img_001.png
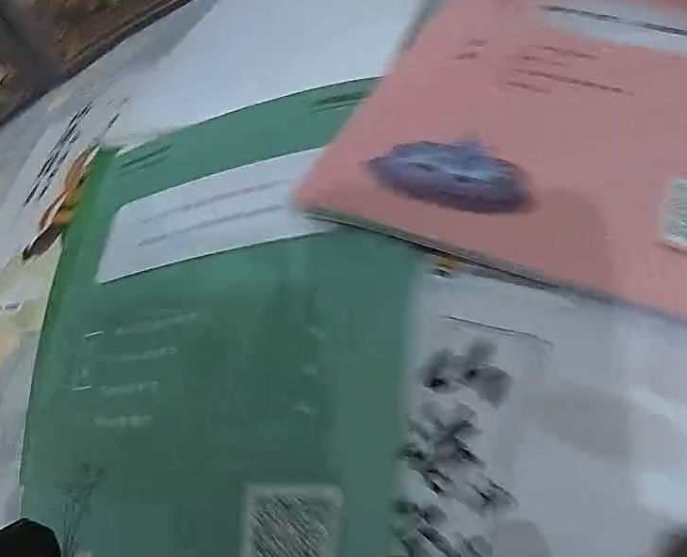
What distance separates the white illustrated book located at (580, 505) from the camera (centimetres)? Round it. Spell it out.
thirteen centimetres
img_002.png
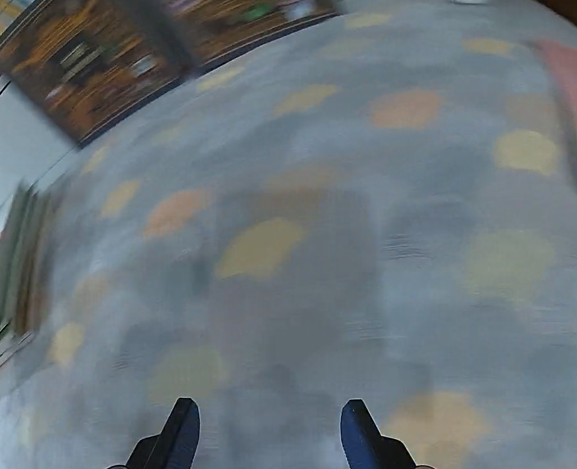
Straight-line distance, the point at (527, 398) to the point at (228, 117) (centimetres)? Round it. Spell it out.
thirty-two centimetres
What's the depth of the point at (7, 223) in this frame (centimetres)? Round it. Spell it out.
thirty centimetres
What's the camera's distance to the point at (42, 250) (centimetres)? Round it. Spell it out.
thirty-four centimetres
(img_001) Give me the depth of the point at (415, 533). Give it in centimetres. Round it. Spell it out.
fourteen centimetres
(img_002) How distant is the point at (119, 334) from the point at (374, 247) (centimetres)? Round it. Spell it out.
nineteen centimetres
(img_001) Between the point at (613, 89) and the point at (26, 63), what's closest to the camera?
the point at (613, 89)
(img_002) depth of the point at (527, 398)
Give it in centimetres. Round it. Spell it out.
twelve centimetres
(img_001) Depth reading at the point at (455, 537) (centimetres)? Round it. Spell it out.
thirteen centimetres
